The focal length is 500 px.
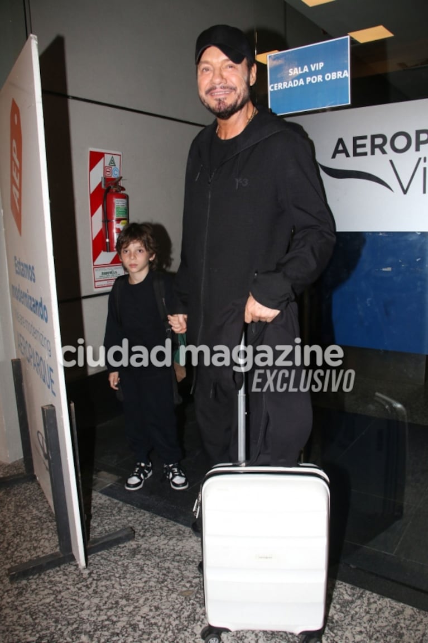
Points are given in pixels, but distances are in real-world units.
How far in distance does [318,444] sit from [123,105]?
2.56 metres

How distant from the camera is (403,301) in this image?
2609mm

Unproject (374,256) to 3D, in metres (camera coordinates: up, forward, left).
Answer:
(0.34, 2.64, -0.84)

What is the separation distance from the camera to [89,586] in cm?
193

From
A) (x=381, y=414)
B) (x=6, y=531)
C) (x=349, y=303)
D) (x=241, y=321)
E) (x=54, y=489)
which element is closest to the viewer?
(x=241, y=321)

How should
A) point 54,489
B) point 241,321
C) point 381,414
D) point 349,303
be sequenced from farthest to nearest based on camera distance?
point 381,414 > point 349,303 > point 54,489 > point 241,321

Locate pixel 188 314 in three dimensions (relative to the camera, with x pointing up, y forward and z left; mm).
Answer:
(25, 1870, 93)

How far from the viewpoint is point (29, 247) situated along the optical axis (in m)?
1.96

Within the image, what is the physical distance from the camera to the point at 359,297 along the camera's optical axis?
9.26 feet

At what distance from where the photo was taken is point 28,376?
2.39m

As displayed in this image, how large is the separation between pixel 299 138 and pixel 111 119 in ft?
6.95

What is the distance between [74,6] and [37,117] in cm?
189

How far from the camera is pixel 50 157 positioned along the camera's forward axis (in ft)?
9.73

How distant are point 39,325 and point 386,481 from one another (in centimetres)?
191

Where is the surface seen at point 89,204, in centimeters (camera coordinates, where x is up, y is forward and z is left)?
(74, 321, 80)

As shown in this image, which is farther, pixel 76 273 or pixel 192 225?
pixel 76 273

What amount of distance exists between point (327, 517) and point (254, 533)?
0.71 feet

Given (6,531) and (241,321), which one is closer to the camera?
(241,321)

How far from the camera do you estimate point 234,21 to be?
4250mm

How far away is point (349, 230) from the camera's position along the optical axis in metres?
2.59

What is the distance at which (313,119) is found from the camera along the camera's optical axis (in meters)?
2.46

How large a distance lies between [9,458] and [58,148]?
1.84 m

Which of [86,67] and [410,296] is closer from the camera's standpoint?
[410,296]
